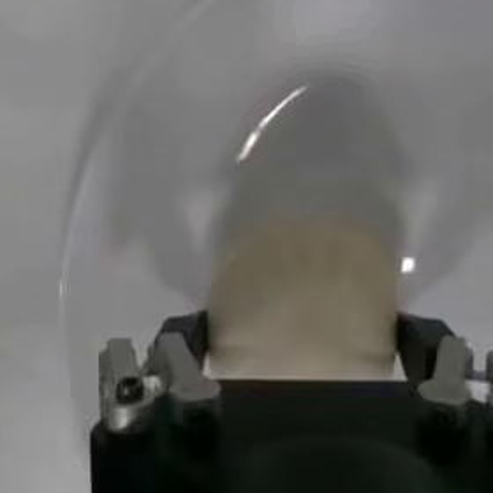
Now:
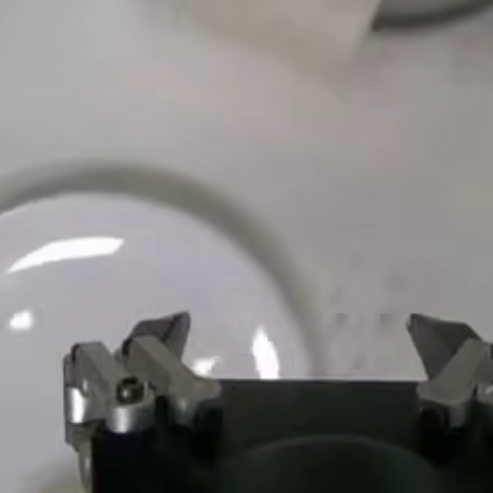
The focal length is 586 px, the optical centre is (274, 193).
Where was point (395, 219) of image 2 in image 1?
out of view
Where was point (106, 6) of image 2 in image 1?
out of view
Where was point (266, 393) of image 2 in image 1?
on the gripper
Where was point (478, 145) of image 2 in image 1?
out of view
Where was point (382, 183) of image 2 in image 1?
out of view
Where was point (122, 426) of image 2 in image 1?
on the gripper
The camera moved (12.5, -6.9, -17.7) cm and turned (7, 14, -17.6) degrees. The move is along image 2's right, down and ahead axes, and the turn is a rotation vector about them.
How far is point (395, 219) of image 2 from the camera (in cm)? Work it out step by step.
In image 1: out of view, so can't triangulate
Depth ≈ 48.0 cm
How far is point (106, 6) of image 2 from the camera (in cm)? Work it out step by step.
In image 1: out of view, so can't triangulate
Depth ≈ 43.2 cm
